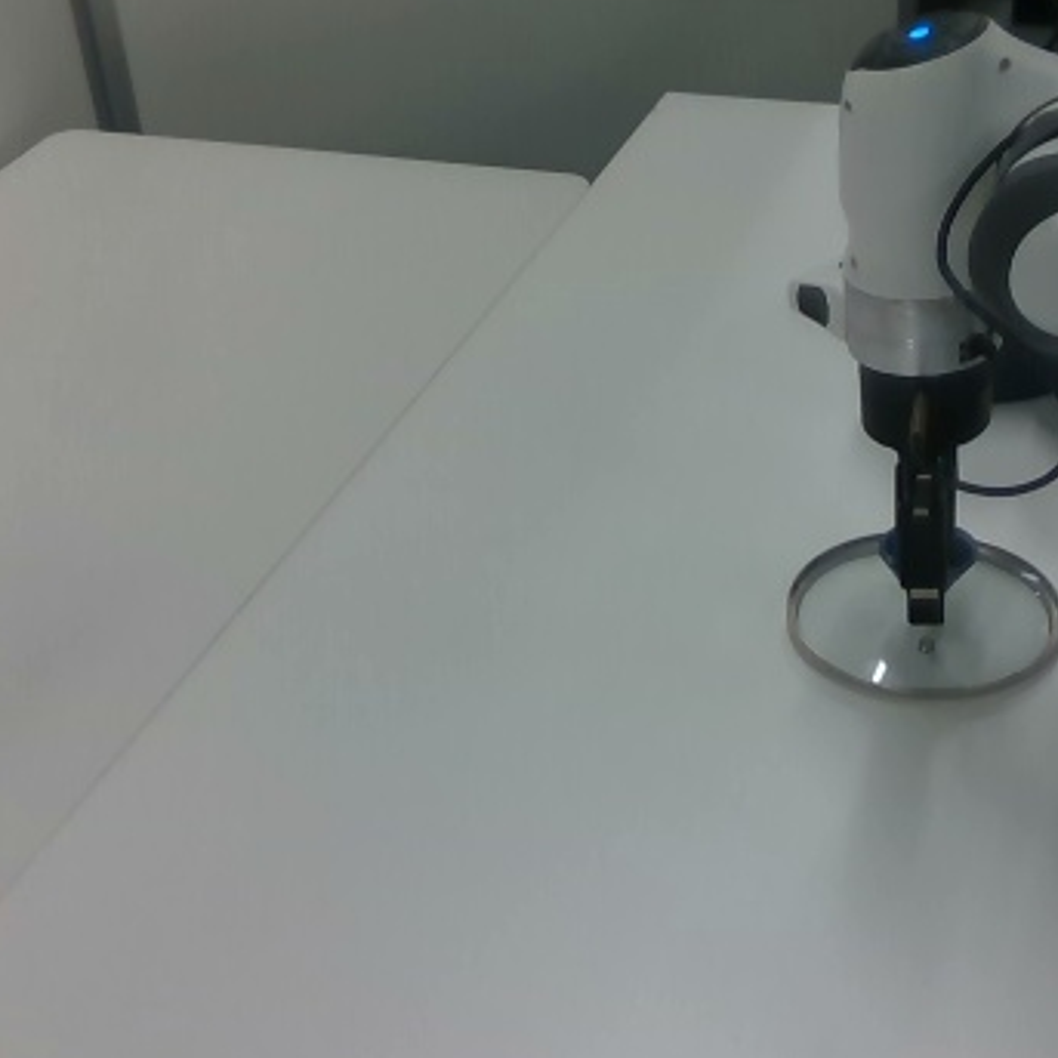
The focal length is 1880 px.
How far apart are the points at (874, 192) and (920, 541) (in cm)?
20.6
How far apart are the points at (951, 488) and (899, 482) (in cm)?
3.0
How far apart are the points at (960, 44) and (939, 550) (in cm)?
28.1
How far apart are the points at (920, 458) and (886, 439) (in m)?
0.022
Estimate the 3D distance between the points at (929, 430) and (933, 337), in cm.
6.3
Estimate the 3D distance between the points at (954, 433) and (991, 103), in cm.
19.1
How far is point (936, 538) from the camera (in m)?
1.062
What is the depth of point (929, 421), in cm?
105.2
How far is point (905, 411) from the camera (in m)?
1.053
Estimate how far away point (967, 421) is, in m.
1.057
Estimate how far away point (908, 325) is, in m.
1.011
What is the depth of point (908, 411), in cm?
105.2
